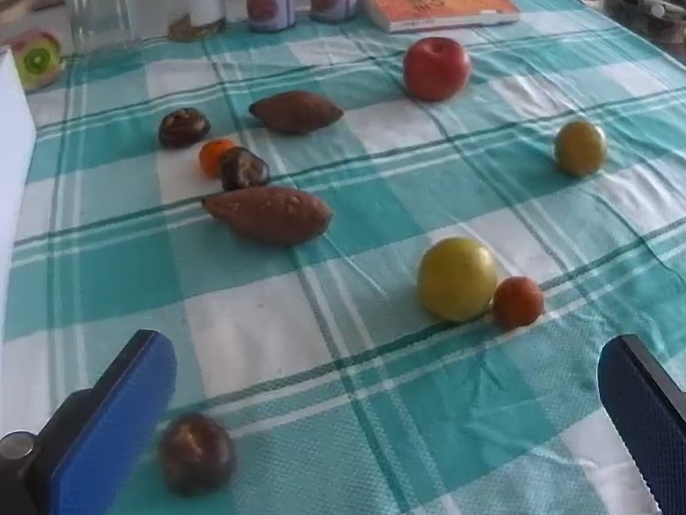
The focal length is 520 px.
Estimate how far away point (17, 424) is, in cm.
22.8
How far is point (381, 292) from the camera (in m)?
0.333
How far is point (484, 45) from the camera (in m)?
0.628
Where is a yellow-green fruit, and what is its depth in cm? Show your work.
Position in the image: (457, 275)
Edges: (458, 237), (458, 321)
Span in pixels = 321 - 237 = 84 px
True span ~ 5.2 cm
Depth = focal length * true span / span in pixels = 520 * 5.2 / 84 = 32.2 cm
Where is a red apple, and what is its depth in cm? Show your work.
Position in the image: (438, 67)
Edges: (403, 69), (470, 69)
Span in pixels = 470 - 403 = 67 px
True span ~ 6.6 cm
Depth = focal length * true span / span in pixels = 520 * 6.6 / 67 = 51.2 cm
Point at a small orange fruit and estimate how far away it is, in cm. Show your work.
Position in the image: (517, 301)
Edges: (492, 307), (543, 295)
Span in pixels = sqrt((543 - 492)**2 + (307 - 295)**2) = 52 px
True span ~ 3.3 cm
Depth = focal length * true span / span in pixels = 520 * 3.3 / 52 = 33.0 cm
